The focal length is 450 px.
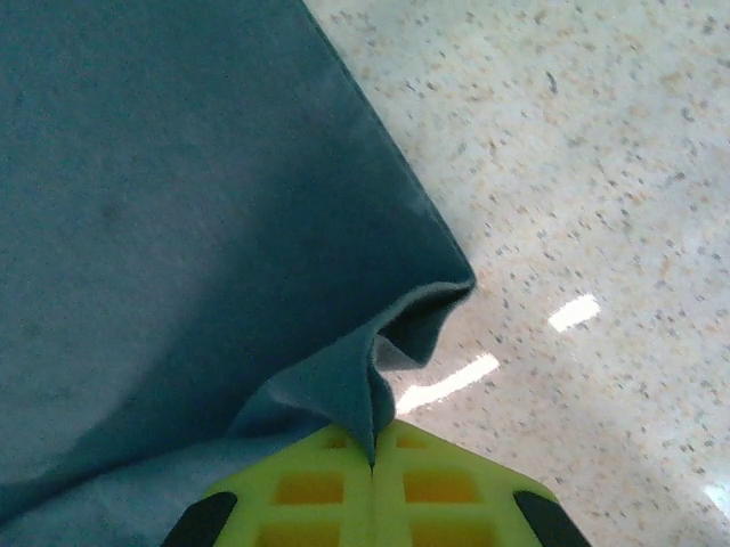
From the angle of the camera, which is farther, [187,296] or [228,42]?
[187,296]

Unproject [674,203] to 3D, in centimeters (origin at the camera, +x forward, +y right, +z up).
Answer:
(18.3, 12.7, 3.1)

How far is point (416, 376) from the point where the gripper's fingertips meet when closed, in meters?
0.119

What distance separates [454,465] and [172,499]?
0.210 meters

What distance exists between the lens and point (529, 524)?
55 millimetres

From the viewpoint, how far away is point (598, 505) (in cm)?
22.4

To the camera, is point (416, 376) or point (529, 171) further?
point (416, 376)

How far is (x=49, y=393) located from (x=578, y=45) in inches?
11.21

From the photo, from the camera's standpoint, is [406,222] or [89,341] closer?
[406,222]

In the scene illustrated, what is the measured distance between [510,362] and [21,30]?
0.247 m

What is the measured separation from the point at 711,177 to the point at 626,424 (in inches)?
4.59

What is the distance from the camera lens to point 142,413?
0.726 feet

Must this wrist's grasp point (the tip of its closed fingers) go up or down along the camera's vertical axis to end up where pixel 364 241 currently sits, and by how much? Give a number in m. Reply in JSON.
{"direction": "up", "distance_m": 0.051}

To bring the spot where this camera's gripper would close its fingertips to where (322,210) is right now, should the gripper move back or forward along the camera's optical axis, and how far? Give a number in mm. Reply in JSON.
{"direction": "forward", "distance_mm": 97}

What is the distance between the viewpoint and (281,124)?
0.181 m

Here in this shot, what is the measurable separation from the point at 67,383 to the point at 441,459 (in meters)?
0.218

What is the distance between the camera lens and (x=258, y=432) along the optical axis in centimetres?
20.5

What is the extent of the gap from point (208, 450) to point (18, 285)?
0.118m

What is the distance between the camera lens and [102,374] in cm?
21.6

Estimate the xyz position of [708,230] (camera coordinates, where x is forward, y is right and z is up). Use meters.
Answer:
(0.185, 0.144, 0.020)

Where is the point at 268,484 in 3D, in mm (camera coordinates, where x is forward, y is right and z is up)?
(66, -15, -31)

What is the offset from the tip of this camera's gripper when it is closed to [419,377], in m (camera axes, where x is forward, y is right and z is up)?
(0.117, 0.023, -0.012)

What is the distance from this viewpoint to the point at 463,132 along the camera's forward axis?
17.9 cm

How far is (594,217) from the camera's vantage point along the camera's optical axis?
0.610 ft

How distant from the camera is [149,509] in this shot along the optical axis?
0.229 m
